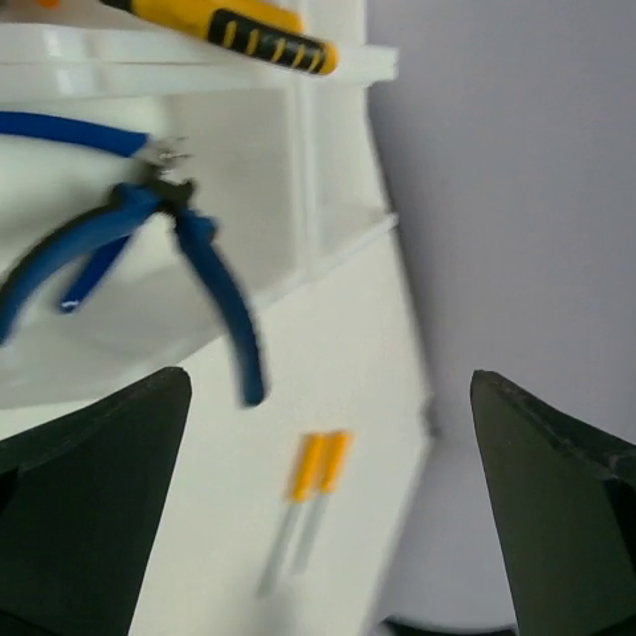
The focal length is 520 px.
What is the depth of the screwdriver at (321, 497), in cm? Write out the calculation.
Actual size: about 15.2 cm
Opposite edges: (300, 572), (341, 431)
Size in the image = sqrt((341 - 300)^2 + (572 - 431)^2) = 147 px
Distance = focal length * actual size / size in the image = 520 * 15.2 / 147 = 53.8 cm
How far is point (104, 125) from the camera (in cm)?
24.8
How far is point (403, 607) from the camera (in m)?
0.893
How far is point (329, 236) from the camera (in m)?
0.358
